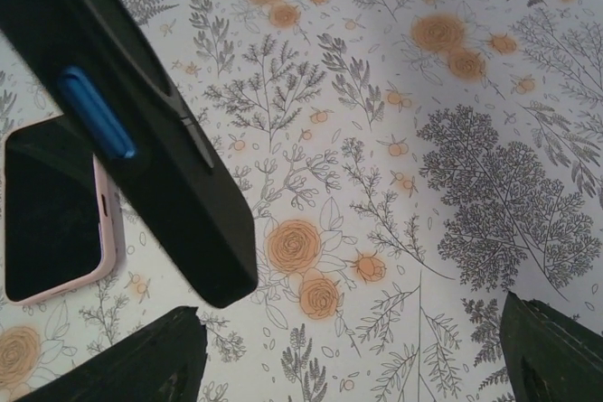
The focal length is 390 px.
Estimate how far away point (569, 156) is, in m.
0.284
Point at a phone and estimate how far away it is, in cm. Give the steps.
Position in the image: (56, 217)
Edges: (3, 212), (109, 207)
Size in the image = sqrt((109 - 3)**2 + (212 - 207)**2) = 106 px
Real size ~ 8.1 cm
Depth = focal length * real size / size in the image = 390 * 8.1 / 106 = 29.8 cm
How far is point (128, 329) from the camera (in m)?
0.262
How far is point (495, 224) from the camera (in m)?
0.269
